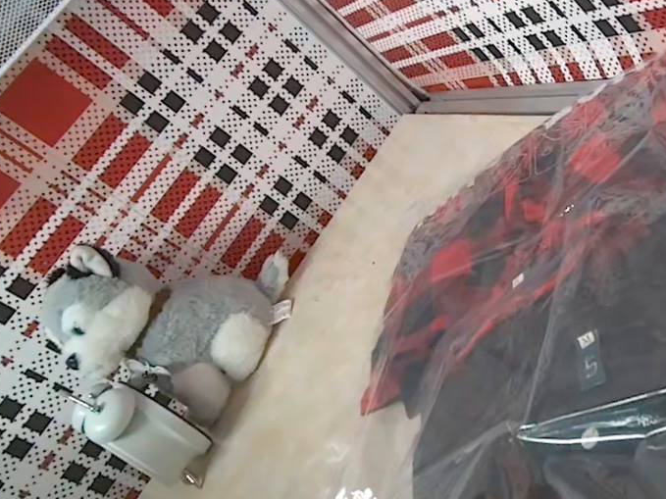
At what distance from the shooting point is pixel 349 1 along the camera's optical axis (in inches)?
33.49

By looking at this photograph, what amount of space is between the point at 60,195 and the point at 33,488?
324 mm

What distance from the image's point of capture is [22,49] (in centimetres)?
79.9

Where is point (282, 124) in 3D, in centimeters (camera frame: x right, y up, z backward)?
(-5.8, 16.2, -93.6)

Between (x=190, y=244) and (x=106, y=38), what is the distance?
253 millimetres

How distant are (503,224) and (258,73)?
484 millimetres

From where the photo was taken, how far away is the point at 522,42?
26.70 inches

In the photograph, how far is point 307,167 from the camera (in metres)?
0.957

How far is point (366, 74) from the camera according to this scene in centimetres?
95.4

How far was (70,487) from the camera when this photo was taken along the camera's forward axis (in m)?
0.942

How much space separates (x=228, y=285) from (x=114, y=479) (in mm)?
283

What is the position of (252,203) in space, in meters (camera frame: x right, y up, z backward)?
(-0.095, 0.063, -0.944)

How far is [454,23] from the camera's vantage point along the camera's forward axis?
0.732m

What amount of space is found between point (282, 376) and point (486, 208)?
1.026 ft

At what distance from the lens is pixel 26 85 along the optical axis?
0.844 m

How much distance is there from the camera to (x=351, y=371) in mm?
670

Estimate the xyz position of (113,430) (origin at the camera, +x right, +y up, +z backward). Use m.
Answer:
(-0.198, -0.158, -0.747)
